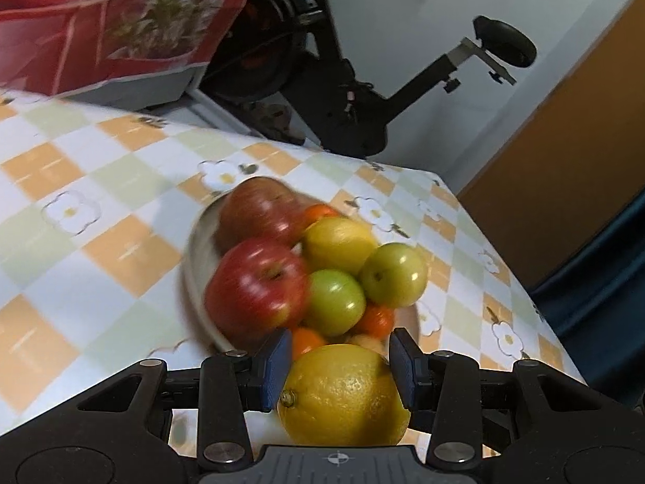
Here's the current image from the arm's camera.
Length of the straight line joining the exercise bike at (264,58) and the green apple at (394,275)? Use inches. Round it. 45 in.
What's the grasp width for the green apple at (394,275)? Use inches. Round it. 2 in.
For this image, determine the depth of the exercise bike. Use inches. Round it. 46 in.
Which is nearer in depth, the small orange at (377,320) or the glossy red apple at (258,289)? The glossy red apple.
